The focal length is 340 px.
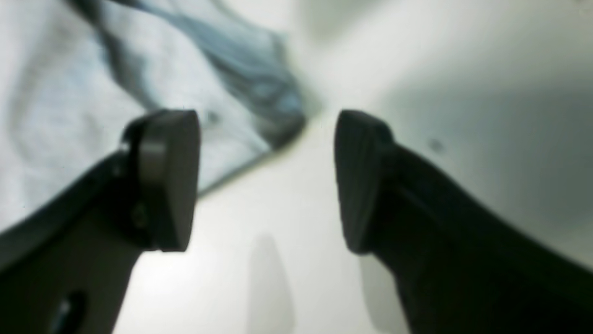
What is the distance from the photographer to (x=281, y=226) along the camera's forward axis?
17.9cm

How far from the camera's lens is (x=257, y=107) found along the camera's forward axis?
0.18 meters

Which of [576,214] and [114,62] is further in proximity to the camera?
[114,62]

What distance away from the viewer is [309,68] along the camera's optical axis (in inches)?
6.85

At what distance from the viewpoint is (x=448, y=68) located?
6.25 inches

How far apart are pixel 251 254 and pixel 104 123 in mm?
127

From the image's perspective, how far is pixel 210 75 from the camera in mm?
189

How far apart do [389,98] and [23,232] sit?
0.488ft

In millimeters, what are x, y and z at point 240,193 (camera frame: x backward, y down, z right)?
(-184, 14, -31)

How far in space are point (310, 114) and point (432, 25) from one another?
69mm

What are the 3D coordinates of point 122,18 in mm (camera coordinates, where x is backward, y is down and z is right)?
(-205, -96, -112)

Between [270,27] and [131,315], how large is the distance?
0.19 meters

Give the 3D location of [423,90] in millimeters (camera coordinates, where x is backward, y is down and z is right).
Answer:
(-161, -36, 58)

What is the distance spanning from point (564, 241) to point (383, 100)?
9.2cm

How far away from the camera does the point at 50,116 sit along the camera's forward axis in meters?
0.22

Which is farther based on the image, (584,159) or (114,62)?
(114,62)

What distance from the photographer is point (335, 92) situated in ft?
0.56

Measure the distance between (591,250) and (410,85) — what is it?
9.7 cm

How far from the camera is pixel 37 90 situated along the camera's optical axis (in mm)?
223

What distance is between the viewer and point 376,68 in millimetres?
166
